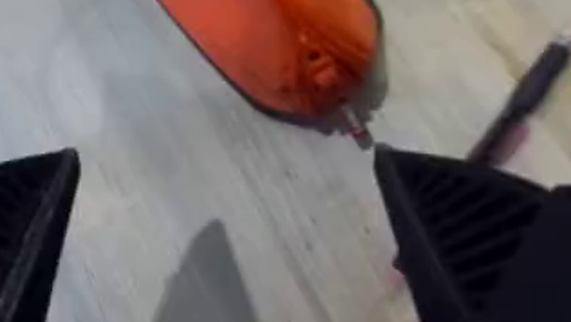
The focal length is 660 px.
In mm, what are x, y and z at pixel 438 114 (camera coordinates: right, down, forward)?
(72, -22, 324)

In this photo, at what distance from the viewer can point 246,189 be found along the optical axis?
1.089ft

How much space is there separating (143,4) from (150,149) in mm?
82

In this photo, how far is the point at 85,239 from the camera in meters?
0.34

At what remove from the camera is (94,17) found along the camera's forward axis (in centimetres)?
35.8

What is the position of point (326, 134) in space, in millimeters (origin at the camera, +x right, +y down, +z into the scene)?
(20, -13, 330)

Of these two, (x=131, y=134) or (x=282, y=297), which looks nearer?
(x=282, y=297)

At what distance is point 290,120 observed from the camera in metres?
0.33

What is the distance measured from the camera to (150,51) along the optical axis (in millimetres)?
350

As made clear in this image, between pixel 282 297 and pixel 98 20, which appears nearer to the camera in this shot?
pixel 282 297

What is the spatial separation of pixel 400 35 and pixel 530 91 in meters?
0.07

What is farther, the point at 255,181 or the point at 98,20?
the point at 98,20

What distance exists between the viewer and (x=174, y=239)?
33.3 cm

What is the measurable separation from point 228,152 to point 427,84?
103 mm

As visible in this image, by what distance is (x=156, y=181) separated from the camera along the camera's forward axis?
33.9 cm

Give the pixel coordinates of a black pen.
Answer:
(523, 100)

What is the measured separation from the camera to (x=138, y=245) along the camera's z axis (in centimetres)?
33.5

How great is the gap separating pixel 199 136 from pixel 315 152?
0.197 feet
